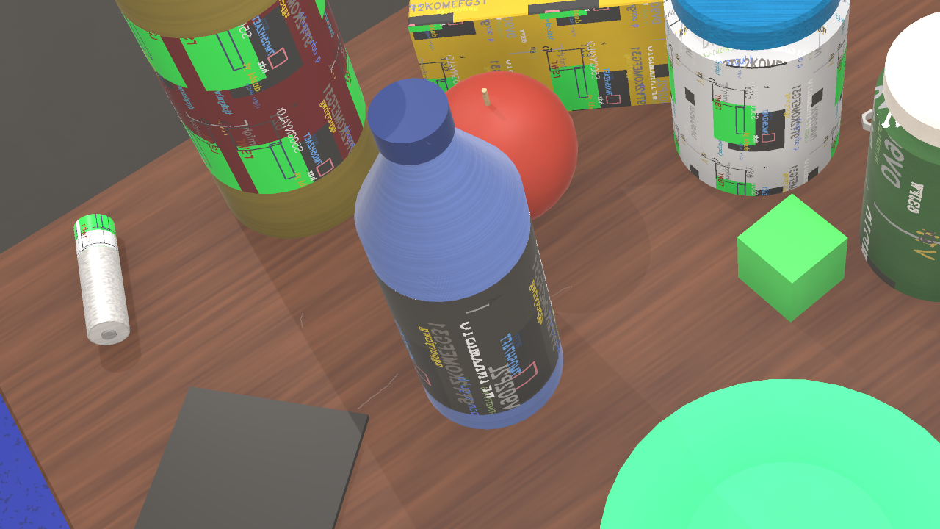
So how far is the cube at (792,257) from the battery at (101,280)? Roughly is fine.
34cm.
hey which is further back, the bottle at (457,261) or the cube at (792,257)
The cube.
Hey, how wide's the battery? Roughly is fine.
2cm.
How wide must the gripper open to fit around the bottle at (457,261)? Roughly is fine.
7cm.
Verify: width of the cube at (792,257) > 10cm?
No.
